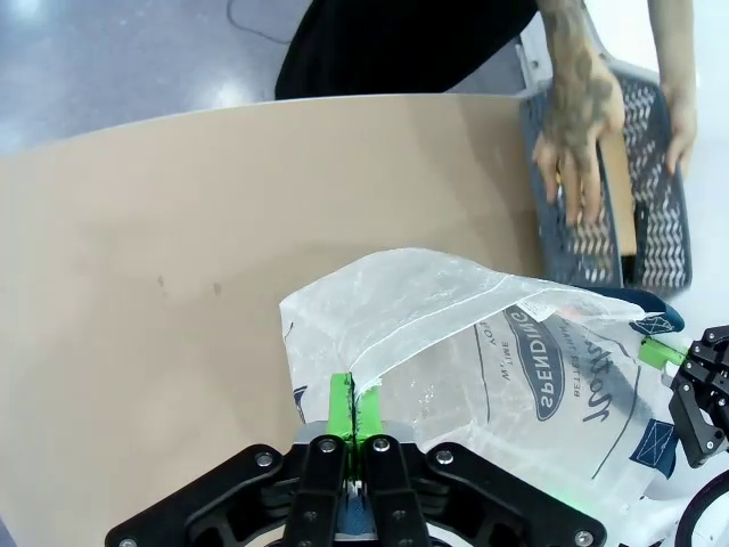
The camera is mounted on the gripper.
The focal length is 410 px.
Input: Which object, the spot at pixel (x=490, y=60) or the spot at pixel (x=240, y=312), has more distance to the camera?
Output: The spot at pixel (x=490, y=60).
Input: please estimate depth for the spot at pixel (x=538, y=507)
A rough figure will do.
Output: 8 cm.
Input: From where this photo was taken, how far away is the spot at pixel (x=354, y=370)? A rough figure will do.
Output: 15 cm.
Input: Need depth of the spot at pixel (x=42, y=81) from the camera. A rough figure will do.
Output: 100 cm.
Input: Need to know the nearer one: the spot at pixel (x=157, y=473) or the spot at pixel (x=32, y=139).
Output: The spot at pixel (x=157, y=473).
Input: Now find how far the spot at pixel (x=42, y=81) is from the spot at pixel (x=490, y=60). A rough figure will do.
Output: 177 cm.
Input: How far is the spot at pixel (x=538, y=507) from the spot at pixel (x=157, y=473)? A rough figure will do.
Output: 42 cm.
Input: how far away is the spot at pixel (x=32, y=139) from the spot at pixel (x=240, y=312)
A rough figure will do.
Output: 122 cm.
